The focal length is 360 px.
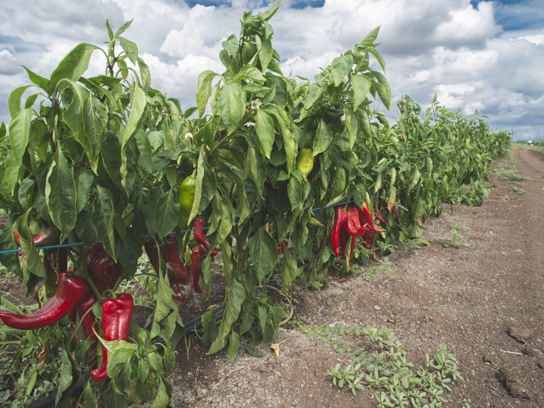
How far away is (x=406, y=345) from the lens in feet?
7.54

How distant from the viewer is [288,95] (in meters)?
1.74

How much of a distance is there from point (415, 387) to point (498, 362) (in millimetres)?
637

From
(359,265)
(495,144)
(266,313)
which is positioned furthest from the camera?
(495,144)

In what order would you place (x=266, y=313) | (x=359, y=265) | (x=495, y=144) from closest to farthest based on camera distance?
(x=266, y=313) < (x=359, y=265) < (x=495, y=144)

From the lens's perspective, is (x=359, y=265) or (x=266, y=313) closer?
(x=266, y=313)

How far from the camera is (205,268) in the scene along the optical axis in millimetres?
1797

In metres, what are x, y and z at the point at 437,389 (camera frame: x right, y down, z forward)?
(0.88, 0.99, 1.95)

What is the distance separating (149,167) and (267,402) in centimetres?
130

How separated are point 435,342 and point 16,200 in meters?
2.42

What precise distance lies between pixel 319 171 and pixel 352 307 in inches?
47.2

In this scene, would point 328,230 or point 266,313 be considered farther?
point 328,230

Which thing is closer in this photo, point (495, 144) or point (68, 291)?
point (68, 291)

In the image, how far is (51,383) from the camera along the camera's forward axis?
5.84 feet

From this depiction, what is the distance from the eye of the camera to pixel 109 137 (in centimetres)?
122

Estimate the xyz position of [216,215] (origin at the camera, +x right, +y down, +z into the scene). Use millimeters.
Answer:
(-238, 49, 1529)

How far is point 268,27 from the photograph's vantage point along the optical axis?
159 centimetres

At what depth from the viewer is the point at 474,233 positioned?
4776 millimetres

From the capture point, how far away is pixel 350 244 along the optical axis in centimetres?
290

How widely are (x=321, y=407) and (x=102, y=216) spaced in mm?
1382

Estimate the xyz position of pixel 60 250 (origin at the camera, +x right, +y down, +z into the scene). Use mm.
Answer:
(-859, 189, 1424)

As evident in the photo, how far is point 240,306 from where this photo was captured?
1.94 metres

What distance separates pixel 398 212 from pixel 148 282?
2.64 meters
